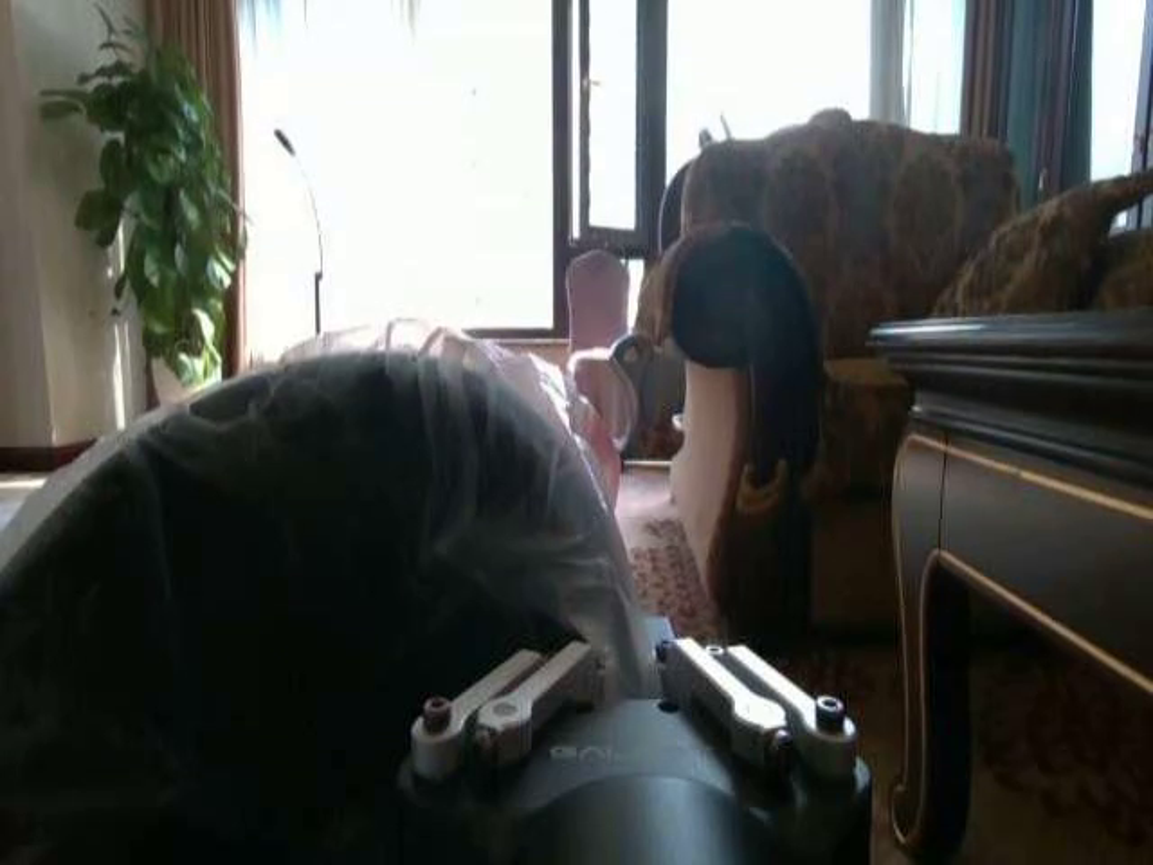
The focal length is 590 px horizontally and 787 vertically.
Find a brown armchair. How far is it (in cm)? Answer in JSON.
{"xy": [878, 208], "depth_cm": 165.5}
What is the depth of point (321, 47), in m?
3.630
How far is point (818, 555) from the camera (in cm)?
120.0
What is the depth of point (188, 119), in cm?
300.7
